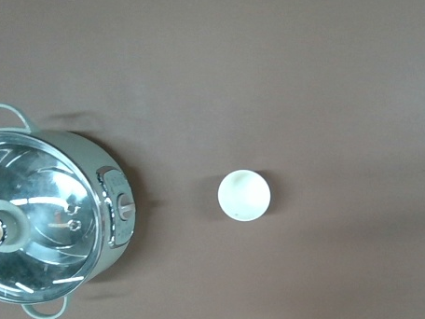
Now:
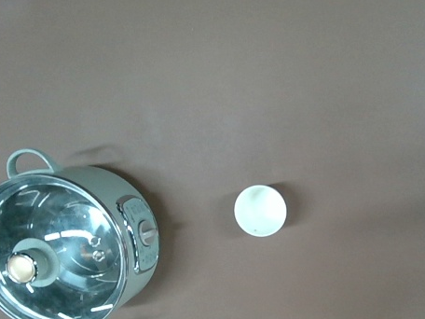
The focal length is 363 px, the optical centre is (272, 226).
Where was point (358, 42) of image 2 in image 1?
[352, 43]
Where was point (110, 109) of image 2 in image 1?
[94, 75]
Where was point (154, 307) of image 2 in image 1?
[121, 285]
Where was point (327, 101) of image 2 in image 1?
[317, 96]
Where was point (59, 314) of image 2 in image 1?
[17, 284]
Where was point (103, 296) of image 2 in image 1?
[73, 268]
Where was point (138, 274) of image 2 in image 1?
[112, 248]
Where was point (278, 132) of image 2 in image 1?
[266, 121]
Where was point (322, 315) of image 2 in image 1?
[291, 304]
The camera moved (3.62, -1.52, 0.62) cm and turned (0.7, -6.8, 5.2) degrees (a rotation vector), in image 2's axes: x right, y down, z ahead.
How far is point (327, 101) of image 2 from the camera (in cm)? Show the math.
In image 1: (317, 96)
Lens distortion: small
With the camera's turn undone = (317, 96) rotated by (-0.7, 6.8, -5.2) degrees = (349, 93)
Shift in x = 349 - 327 = 22 px
Pixels from centre = 349 - 272 = 77 px
Depth = (focal length * move right - pixels from centre * move ahead) / shift = (363 * 3.62 - 77 * 0.62) / 22 = (1314.06 - 47.74) / 22 = 1266.32 / 22 = 57.6 cm
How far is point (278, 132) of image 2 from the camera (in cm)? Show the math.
In image 1: (266, 121)
Lens distortion: small
With the camera's turn undone = (266, 121) rotated by (-0.7, 6.8, -5.2) degrees = (300, 124)
Shift in x = 300 - 278 = 22 px
Pixels from centre = 300 - 272 = 28 px
Depth = (focal length * move right - pixels from centre * move ahead) / shift = (363 * 3.62 - 28 * 0.62) / 22 = (1314.06 - 17.36) / 22 = 1296.7 / 22 = 58.9 cm
